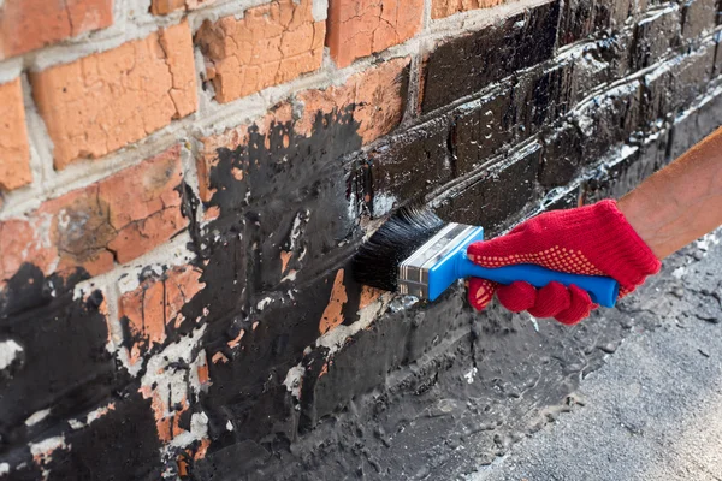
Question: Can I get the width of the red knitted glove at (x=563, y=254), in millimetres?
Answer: 101 mm

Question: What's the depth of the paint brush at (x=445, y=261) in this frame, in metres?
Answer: 1.226 m

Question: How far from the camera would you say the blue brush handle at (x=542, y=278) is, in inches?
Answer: 47.1 in

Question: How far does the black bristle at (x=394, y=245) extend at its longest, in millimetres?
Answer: 98 mm

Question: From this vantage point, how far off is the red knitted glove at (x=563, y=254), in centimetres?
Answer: 116.9 cm

